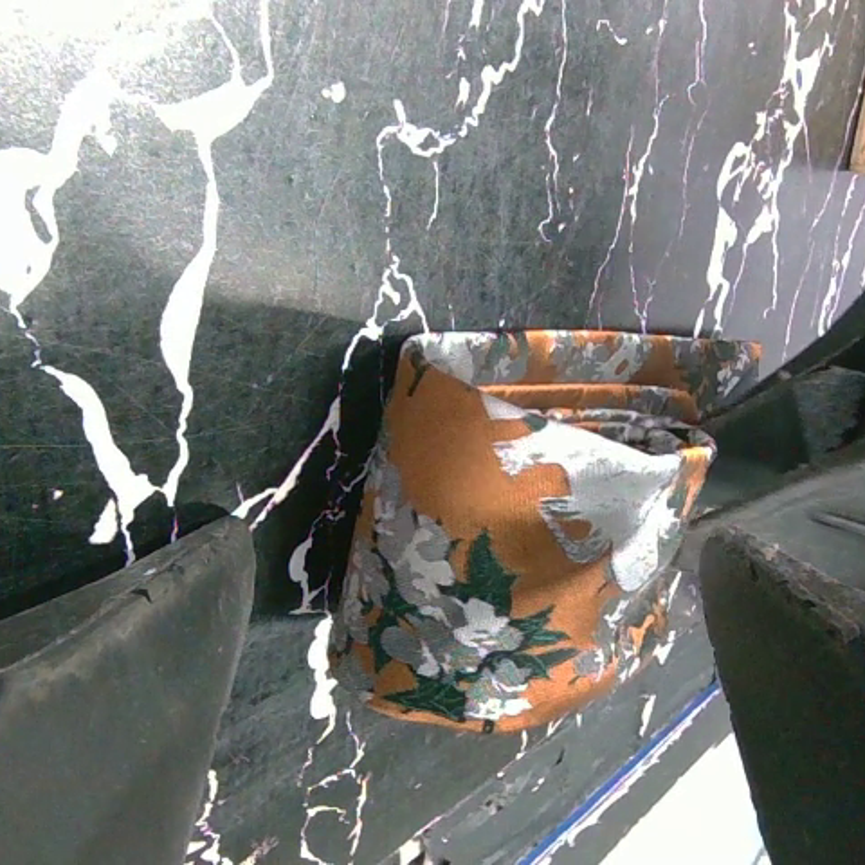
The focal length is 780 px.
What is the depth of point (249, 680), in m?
0.166
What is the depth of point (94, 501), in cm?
12.6
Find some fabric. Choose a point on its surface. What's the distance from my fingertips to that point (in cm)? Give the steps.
Where the fingertips would meet: at (472, 532), depth ≈ 14.9 cm
Fabric: at (545, 449), depth ≈ 14.0 cm
Ahead = object depth − fingertip depth = 14.0 − 14.9 = -0.9 cm
Right of the fingertips ≈ 1.3 cm
Down from the fingertips ≈ -1.6 cm
Total distance = √(ahead² + right² + down²) = √((-0.9)² + 1.3² + (-1.6)²) = 2.2 cm
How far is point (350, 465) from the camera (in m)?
0.167
